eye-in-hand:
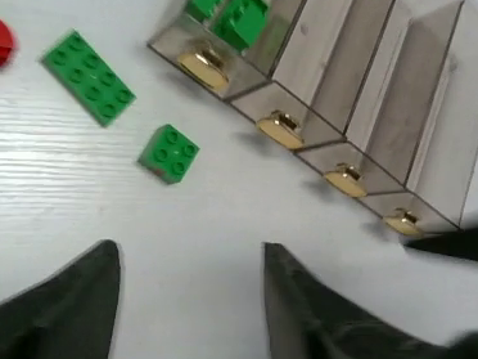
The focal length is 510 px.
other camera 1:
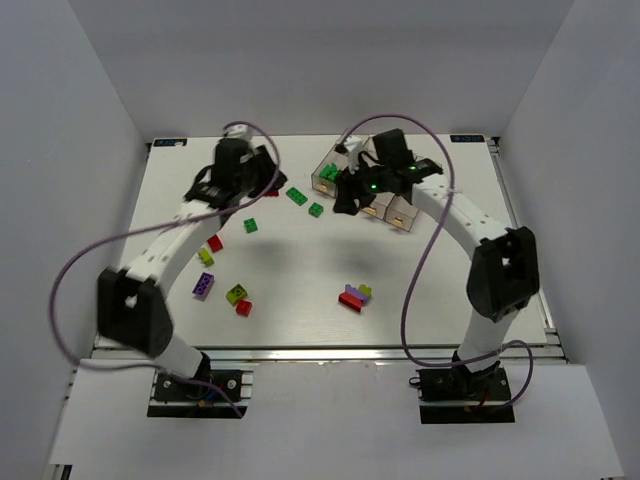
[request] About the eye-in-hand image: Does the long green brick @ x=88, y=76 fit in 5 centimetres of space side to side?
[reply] yes
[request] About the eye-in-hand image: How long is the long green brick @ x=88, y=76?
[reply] 6.3 centimetres
